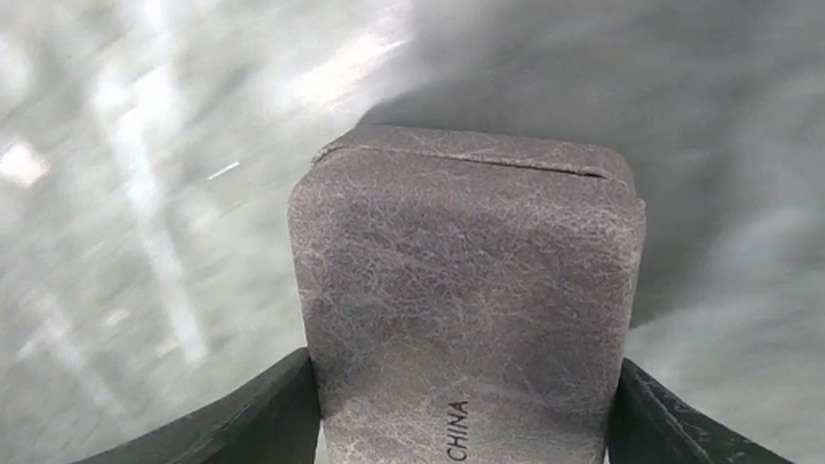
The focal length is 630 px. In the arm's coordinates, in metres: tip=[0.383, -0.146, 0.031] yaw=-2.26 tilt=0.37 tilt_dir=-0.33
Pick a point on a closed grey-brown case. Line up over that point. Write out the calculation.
Closed grey-brown case: pixel (465, 436)
Where the gripper would land: (469, 368)
Offset right in the image ≈ 0.003 m
Offset up in the image ≈ -0.003 m
Image right, in the arm's axes = (cos(yaw), sin(yaw)) = (cos(-2.26), sin(-2.26)) = (-0.636, -0.772)
Image up, in the arm's axes = (-sin(yaw), cos(yaw)) = (0.772, -0.636)
Move = offset right × image right + offset up × image up = 0.003 × (-0.636, -0.772) + (-0.003) × (0.772, -0.636) = (-0.004, 0.000) m
New position = tip + move = (0.383, -0.146) + (-0.004, 0.000) = (0.379, -0.146) m
Length of the move = √((-0.004)² + 0.000²) = 0.004 m
Lined up to begin with (within 0.02 m)? 0.004 < 0.02, so yes
